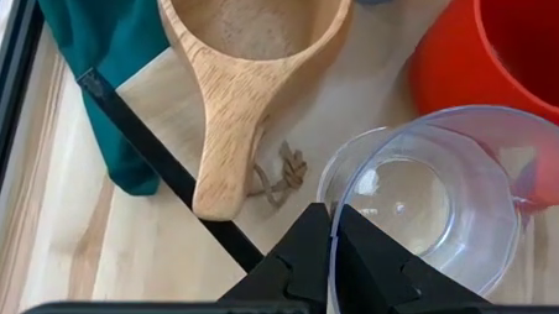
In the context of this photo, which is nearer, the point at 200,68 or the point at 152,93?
the point at 200,68

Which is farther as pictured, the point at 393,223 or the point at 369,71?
the point at 369,71

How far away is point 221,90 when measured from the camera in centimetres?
16.8

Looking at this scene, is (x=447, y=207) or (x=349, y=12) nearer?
(x=447, y=207)

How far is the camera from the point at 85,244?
0.349 metres

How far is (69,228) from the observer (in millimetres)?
351

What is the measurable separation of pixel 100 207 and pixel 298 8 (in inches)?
9.78

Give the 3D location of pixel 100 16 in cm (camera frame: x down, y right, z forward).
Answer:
(-12.9, -16.3, 37.2)

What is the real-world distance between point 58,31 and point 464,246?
1.242 ft

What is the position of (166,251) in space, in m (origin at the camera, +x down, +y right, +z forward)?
(0.082, -0.097, 0.351)

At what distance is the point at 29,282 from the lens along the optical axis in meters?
0.339

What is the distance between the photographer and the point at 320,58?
0.180 meters

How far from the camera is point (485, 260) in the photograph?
0.139 meters

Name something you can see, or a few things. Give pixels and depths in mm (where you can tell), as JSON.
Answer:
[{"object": "red mug", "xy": [550, 20], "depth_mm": 196}, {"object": "shelf board", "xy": [186, 89]}, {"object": "clear glass cup", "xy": [464, 207]}, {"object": "green cloth", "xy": [87, 3], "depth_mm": 367}]

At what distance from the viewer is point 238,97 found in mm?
168

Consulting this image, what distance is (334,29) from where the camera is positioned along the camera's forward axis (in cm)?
17.5

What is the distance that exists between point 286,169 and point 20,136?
0.276 m

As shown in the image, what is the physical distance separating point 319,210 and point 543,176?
0.296 feet
